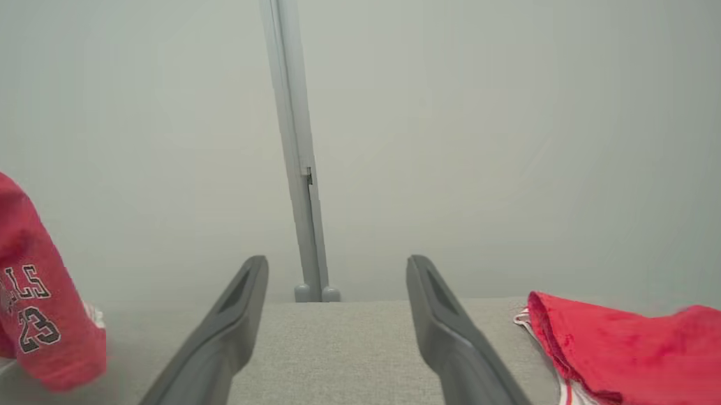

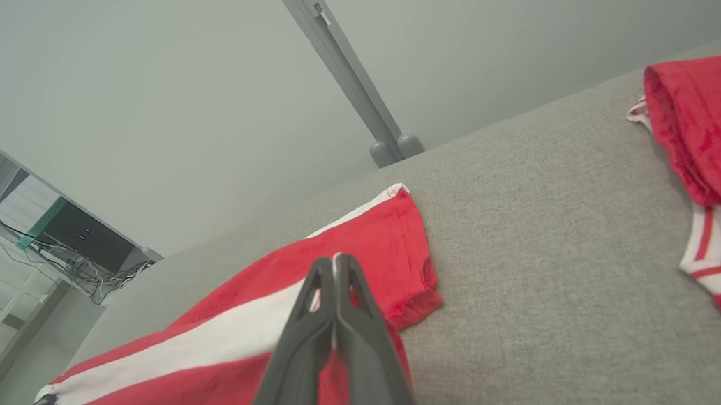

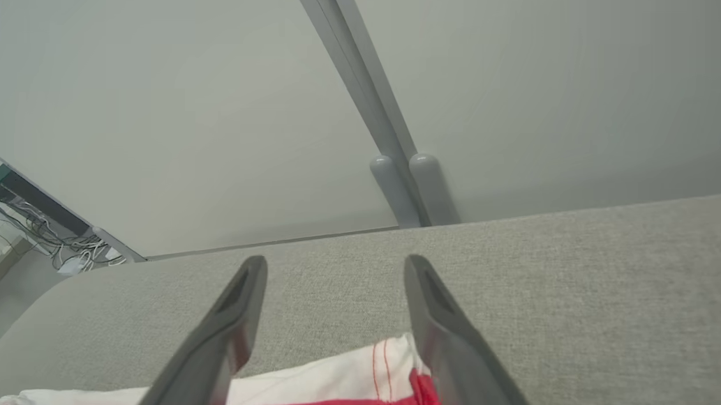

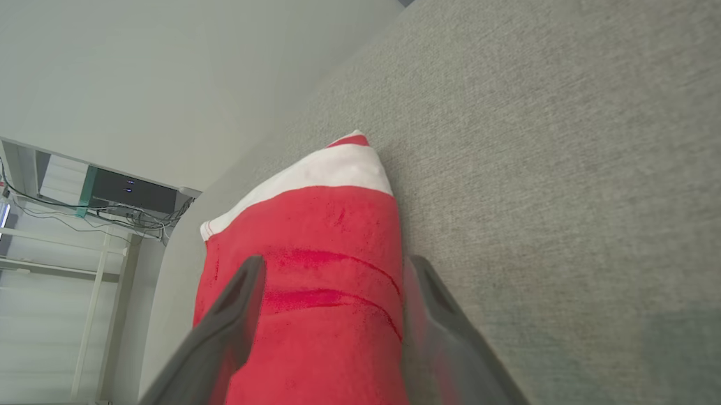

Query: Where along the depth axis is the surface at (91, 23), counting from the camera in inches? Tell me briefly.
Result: Looks like 22.7 inches.
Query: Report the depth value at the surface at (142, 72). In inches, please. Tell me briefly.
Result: That's 27.0 inches.
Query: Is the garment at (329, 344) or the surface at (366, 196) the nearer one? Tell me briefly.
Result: The garment at (329, 344).
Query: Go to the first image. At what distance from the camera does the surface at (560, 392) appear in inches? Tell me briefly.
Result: Its depth is about 10.5 inches.
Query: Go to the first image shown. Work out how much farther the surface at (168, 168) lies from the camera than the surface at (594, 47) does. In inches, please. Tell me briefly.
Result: It's 4.2 inches farther away.
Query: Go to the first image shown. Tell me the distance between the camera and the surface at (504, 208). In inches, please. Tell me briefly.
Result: 26.8 inches, roughly.
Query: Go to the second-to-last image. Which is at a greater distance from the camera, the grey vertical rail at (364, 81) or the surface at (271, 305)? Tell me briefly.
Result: That would be the grey vertical rail at (364, 81).
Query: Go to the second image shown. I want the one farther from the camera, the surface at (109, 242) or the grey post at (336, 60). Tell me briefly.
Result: The surface at (109, 242) is more distant.
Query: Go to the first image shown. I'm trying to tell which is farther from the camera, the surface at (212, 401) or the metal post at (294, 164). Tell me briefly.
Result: The metal post at (294, 164).
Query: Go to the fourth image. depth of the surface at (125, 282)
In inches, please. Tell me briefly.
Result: I'd estimate 103.9 inches.
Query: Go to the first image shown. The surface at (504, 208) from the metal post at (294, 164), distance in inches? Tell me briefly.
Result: Roughly 16.4 inches.
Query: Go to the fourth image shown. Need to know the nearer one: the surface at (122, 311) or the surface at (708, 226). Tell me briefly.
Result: The surface at (708, 226) is closer.
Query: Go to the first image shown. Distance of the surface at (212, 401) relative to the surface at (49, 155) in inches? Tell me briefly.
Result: Around 37.3 inches, point to point.
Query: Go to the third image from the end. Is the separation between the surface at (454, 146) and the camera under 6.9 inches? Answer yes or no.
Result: no
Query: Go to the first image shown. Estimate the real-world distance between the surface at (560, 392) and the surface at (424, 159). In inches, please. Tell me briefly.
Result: roughly 18.3 inches
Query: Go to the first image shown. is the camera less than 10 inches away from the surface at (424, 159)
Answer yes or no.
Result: no
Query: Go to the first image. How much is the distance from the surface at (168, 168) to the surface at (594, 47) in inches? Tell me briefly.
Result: ~32.2 inches
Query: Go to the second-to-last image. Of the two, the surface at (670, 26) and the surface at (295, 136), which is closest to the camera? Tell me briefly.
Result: The surface at (670, 26) is the nearer one.
